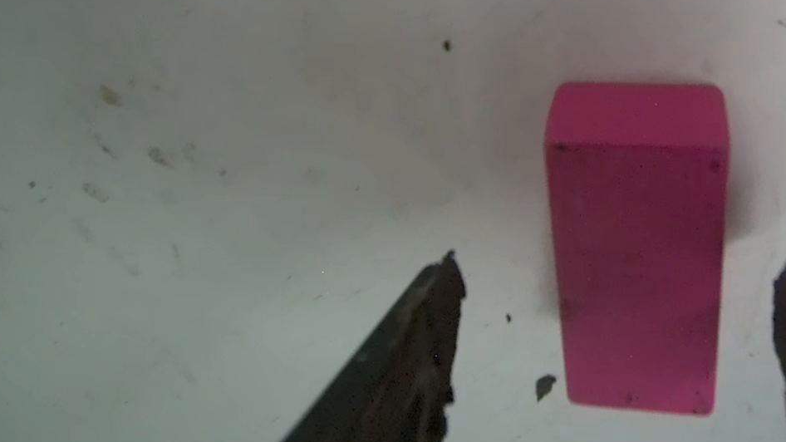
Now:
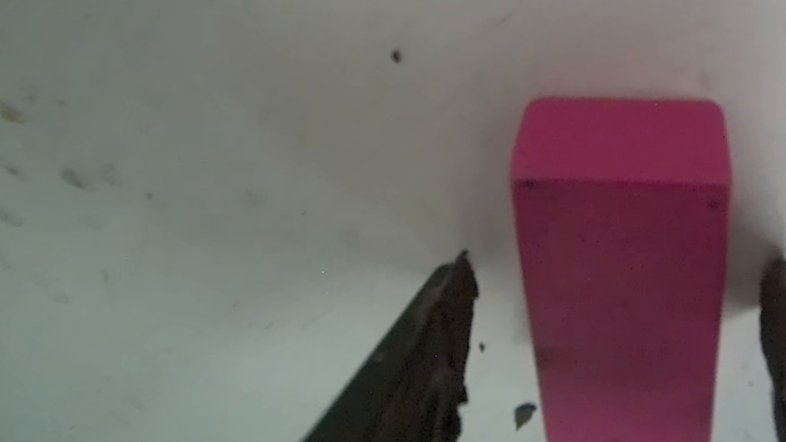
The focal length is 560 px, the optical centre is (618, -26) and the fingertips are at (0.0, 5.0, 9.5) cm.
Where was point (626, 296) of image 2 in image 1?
[639, 249]
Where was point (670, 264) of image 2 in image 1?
[678, 219]
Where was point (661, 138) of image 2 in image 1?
[671, 114]
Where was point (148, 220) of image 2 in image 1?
[220, 195]
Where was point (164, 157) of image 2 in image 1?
[240, 136]
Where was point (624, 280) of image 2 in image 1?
[638, 234]
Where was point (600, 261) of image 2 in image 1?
[617, 216]
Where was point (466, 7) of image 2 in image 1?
[508, 2]
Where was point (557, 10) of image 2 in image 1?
[584, 5]
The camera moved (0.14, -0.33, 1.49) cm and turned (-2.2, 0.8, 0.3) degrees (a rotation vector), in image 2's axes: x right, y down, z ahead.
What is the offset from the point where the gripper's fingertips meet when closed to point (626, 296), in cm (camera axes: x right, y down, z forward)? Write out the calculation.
Match in image 1: (639, 249)
Lens distortion: small
With the camera's turn undone = (639, 249) rotated by (2.2, -0.8, -0.3) degrees = (632, 223)
Shift in y = 223 − 296 = -73 px
Pixels from centre = 223 − (-26) = 249 px
Depth = (focal length × move down − pixels from centre × move ahead) ÷ shift = (560 × (-0.33) − 249 × 1.49) ÷ (-73) = (-184.8 − 371.01) ÷ (-73) = -555.81 ÷ (-73) = 7.6 cm
Right of the camera ≈ 0.1 cm
Down from the camera ≈ 4.1 cm
From the fingertips = (right, down, depth) − fingertips = (0.1, 4.1, 7.6) − (0.0, 5.0, 9.5) = (0.1, -0.9, -1.9) cm
If I closed now, would that point be between the fingertips? maybe
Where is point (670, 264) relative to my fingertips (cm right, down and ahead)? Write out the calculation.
Match in image 1: (678, 219)
Lens distortion: small
With the camera's turn undone = (678, 219) rotated by (2.2, -0.8, -0.3) degrees = (670, 193)
Shift in y = 193 − 264 = -71 px
Pixels from centre = 193 − (-26) = 219 px
Depth = (focal length × move down − pixels from centre × move ahead) ÷ shift = (560 × (-0.33) − 219 × 1.49) ÷ (-71) = (-184.8 − 326.31) ÷ (-71) = -511.11 ÷ (-71) = 7.2 cm
Right of the camera ≈ 0.7 cm
Down from the camera ≈ 3.5 cm
From the fingertips = (right, down, depth) − fingertips = (0.7, 3.5, 7.2) − (0.0, 5.0, 9.5) = (0.7, -1.5, -2.3) cm
If I closed now, would that point be between the fingertips? no
